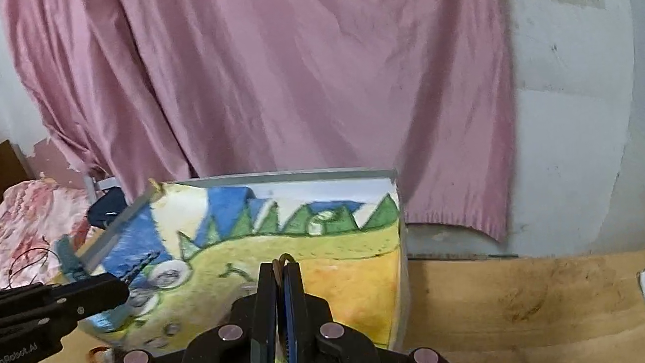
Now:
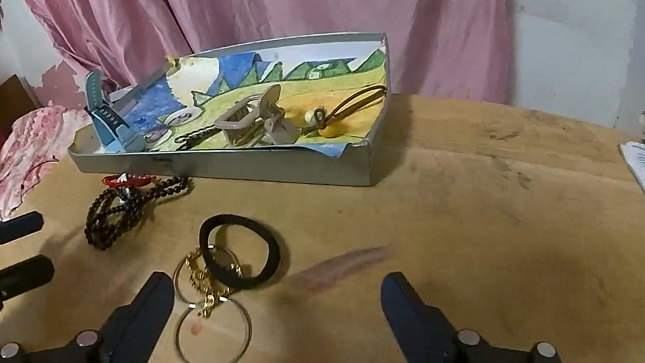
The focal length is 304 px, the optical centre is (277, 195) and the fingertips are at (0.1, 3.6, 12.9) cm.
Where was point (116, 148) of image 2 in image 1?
[101, 321]
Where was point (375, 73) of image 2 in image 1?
[387, 235]
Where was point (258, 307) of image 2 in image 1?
out of view
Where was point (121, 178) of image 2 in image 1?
[108, 352]
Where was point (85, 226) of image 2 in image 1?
out of view
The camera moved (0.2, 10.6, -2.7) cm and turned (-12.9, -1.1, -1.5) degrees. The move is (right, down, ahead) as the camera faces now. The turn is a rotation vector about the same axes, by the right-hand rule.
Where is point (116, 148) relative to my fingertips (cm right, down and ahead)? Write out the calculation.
Same point in image 1: (101, 321)
Lens distortion: too large to triangulate
Estimated depth ~ 29.6 cm
Right of the camera ~ -17.6 cm
Down from the camera ~ -5.2 cm
From the fingertips = (right, down, depth) - fingertips = (-17.6, -5.2, 29.6) - (0.1, 3.6, 12.9) = (-17.7, -8.8, 16.7) cm
Between the fingers? no
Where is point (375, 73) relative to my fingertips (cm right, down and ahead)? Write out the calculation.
Same point in image 1: (387, 235)
Lens distortion: too large to triangulate
Estimated depth ~ 28.7 cm
Right of the camera ~ 10.3 cm
Down from the camera ~ -12.7 cm
From the fingertips = (right, down, depth) - fingertips = (10.3, -12.7, 28.7) - (0.1, 3.6, 12.9) = (10.2, -16.3, 15.8) cm
Between the fingers? no
